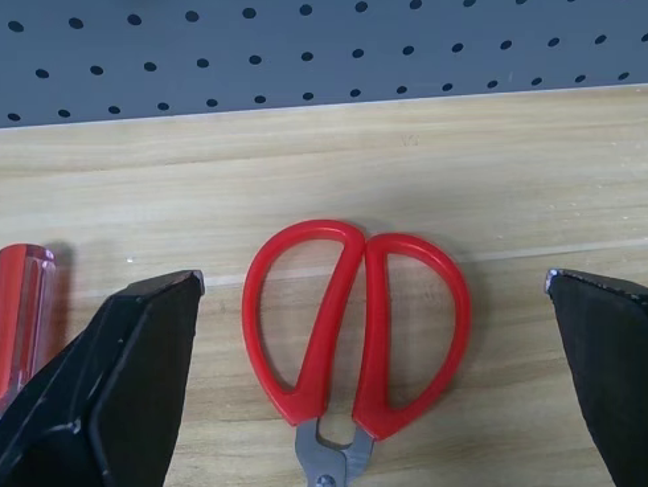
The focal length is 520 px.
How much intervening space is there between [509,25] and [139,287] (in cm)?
21.2

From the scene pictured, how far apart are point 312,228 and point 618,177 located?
14.7 centimetres

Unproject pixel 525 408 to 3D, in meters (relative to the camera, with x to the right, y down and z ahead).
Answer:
(0.074, 0.061, 0.189)

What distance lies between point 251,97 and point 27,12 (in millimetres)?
99

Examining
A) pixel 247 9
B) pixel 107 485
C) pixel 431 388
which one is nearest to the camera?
pixel 107 485

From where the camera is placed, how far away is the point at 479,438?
0.18 m

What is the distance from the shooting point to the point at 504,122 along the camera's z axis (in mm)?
258

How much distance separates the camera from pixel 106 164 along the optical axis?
0.25 m

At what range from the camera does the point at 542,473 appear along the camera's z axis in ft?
0.58

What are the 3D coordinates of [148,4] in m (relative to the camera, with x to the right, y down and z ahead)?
(-0.071, -0.097, 0.211)

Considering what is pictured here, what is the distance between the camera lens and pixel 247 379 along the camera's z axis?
198 millimetres

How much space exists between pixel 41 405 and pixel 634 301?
0.08 m

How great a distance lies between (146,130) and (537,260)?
7.66 inches

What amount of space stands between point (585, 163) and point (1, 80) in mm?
274

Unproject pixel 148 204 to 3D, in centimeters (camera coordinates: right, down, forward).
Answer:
(-8.0, -1.8, 23.9)

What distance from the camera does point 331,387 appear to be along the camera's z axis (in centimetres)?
19.5

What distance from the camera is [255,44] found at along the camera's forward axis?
231 mm

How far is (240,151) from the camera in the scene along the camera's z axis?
25.2 cm

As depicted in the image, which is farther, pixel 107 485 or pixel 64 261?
pixel 64 261

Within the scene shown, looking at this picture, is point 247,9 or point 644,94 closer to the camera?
point 247,9

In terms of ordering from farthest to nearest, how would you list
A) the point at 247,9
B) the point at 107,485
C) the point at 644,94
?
the point at 644,94
the point at 247,9
the point at 107,485

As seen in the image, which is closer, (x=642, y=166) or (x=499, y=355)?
(x=499, y=355)

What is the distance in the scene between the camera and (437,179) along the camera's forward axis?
0.793 feet
